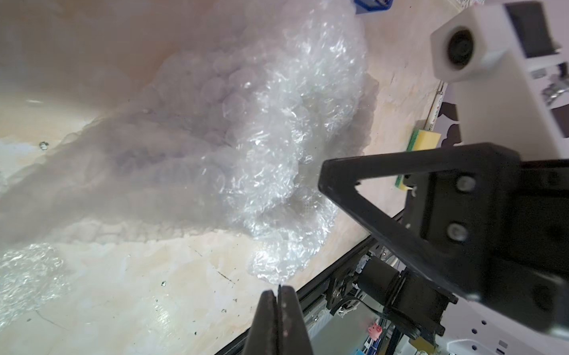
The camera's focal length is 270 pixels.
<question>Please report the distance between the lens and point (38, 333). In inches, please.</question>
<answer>In this image, the depth of point (38, 333) is roughly 5.9 in.</answer>
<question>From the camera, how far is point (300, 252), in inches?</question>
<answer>The camera is separated from point (300, 252) by 5.6 in.</answer>
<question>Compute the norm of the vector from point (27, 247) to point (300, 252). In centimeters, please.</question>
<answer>Point (27, 247) and point (300, 252) are 13.6 cm apart.</answer>
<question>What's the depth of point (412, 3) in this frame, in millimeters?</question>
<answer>From where the picture was taken, point (412, 3) is about 337 mm away.</answer>
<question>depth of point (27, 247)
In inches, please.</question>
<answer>Looking through the camera, point (27, 247) is about 5.1 in away.</answer>
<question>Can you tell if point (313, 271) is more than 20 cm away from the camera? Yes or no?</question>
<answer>yes</answer>
